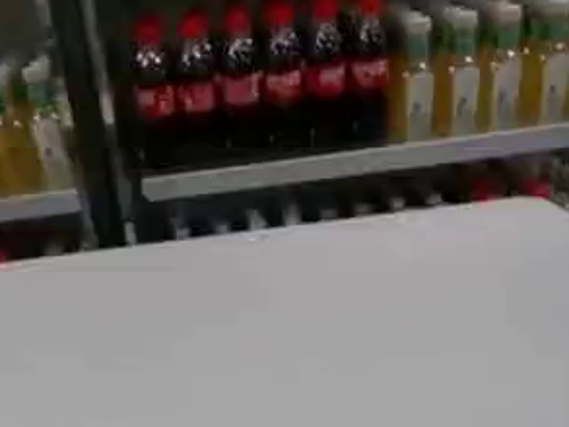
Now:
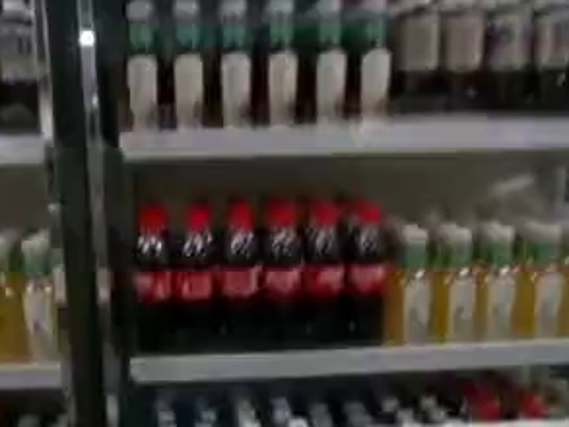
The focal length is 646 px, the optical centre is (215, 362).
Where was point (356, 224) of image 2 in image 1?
[357, 16]
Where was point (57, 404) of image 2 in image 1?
[77, 231]
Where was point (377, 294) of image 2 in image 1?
[379, 90]
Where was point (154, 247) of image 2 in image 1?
[153, 61]
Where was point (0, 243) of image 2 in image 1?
[1, 73]
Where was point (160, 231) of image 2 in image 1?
[157, 45]
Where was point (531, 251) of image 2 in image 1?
[541, 28]
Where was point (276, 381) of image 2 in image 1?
[284, 187]
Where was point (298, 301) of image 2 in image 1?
[300, 105]
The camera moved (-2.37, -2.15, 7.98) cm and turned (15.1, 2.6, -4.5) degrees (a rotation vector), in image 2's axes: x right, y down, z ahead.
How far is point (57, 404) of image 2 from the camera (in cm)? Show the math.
In image 1: (77, 231)
Lens distortion: small
Without the rotation = (77, 231) rotated by (-15.1, -2.6, 4.5) degrees = (53, 391)
Parallax in y = 391 - 404 = -13 px
Pixels from centre = 391 - 362 = 29 px
Depth = (focal length × move down - pixels from centre × move ahead) / parallax = (646 × (-2.15) - 29 × 7.98) / (-13) = (-1388.9 - 231.42) / (-13) = -1620.32 / (-13) = 124.6 cm
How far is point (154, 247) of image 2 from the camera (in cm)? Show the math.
In image 1: (153, 61)
Lens distortion: small
Without the rotation = (153, 61) rotated by (-15.1, -2.6, 4.5) degrees = (145, 244)
Parallax in x = 145 - 154 = -9 px, too small to triangulate
Depth by eye ≈ 104.9 cm
